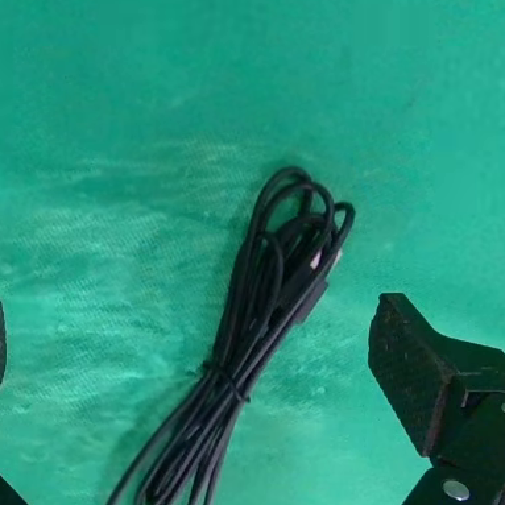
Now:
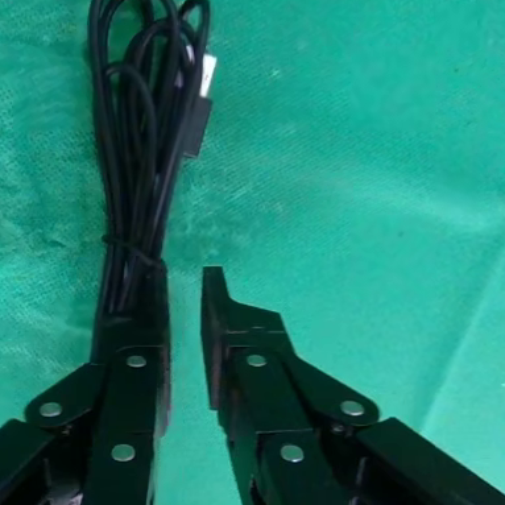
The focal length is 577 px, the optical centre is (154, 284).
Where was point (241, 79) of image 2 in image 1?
[359, 251]
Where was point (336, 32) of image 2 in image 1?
[442, 216]
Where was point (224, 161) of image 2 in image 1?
[338, 315]
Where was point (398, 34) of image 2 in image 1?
[495, 219]
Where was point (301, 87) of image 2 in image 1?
[408, 258]
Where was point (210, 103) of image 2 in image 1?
[332, 271]
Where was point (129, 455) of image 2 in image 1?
on the gripper
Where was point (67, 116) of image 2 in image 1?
[215, 274]
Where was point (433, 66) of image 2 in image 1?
out of view
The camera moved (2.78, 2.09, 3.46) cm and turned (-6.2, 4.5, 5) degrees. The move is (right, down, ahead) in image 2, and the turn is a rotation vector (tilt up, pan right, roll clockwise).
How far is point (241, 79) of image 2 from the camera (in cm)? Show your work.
Same point in image 1: (359, 251)
Lens distortion: small
Without the rotation = (359, 251) rotated by (6.2, -4.5, -5) degrees = (305, 174)
Disparity in y = 174 − 79 = 95 px
Pixels from centre = 174 − 284 = -110 px
Depth = (focal length × move down − pixels from centre × move ahead) ÷ disparity = (577 × 2.09 − (-110) × 3.46) ÷ 95 = (1205.93 − (-380.6)) ÷ 95 = 1586.53 ÷ 95 = 16.7 cm
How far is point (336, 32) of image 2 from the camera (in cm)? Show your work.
Same point in image 1: (442, 216)
Lens distortion: small
Without the rotation = (442, 216) rotated by (6.2, -4.5, -5) degrees = (383, 132)
Disparity in y = 132 − 32 = 100 px
Pixels from centre = 132 − 284 = -152 px
Depth = (focal length × move down − pixels from centre × move ahead) ÷ disparity = (577 × 2.09 − (-152) × 3.46) ÷ 100 = (1205.93 − (-525.92)) ÷ 100 = 1731.85 ÷ 100 = 17.3 cm
